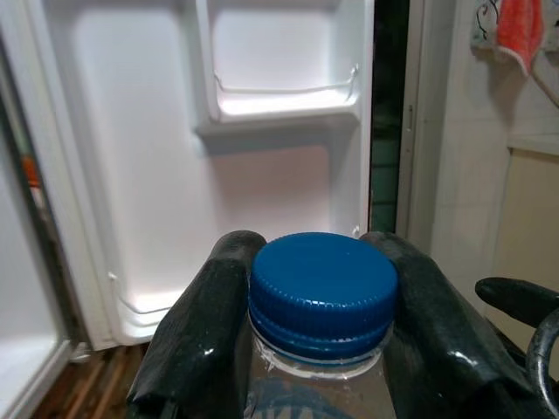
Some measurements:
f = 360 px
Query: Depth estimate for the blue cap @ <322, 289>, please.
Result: about 6.3 centimeters
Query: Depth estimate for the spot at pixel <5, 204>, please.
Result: about 34.4 centimeters
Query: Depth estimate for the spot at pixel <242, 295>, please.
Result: about 6.8 centimeters
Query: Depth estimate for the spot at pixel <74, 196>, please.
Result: about 36.5 centimeters
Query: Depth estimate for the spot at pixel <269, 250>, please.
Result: about 7.6 centimeters
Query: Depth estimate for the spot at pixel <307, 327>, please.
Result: about 6.1 centimeters
